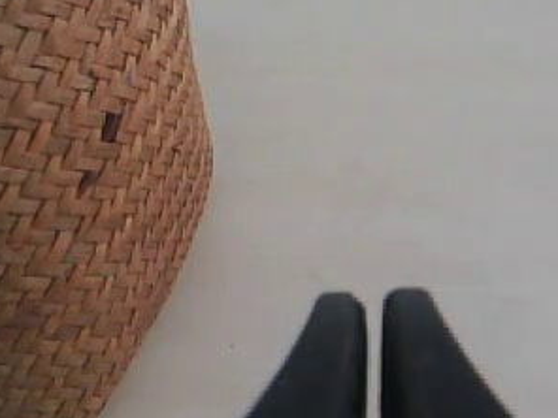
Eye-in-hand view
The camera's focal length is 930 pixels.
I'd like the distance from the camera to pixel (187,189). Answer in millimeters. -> ~353 millimeters.
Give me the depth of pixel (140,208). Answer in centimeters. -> ~30.3 centimeters.
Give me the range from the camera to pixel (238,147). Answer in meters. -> ~0.427 meters.
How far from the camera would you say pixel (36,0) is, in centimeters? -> ~23.2 centimeters.
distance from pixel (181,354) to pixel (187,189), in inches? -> ~2.3 inches.
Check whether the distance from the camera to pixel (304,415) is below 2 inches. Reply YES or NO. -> NO.
